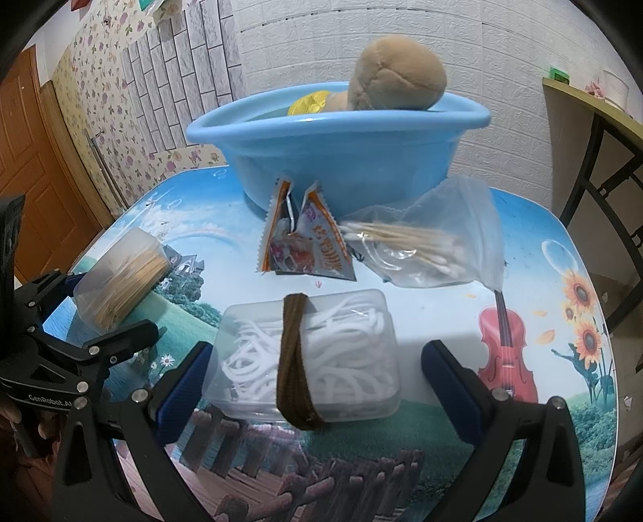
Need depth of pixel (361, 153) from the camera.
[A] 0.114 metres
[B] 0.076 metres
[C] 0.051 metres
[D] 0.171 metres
A

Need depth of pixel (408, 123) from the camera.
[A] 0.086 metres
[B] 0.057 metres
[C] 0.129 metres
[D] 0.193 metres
A

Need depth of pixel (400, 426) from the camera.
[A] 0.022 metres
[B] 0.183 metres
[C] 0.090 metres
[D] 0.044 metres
C

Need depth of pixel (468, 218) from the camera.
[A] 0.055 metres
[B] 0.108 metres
B

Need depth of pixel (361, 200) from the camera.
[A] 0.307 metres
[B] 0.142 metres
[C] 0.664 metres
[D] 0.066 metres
B

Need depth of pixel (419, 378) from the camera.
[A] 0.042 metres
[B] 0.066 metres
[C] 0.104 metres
C

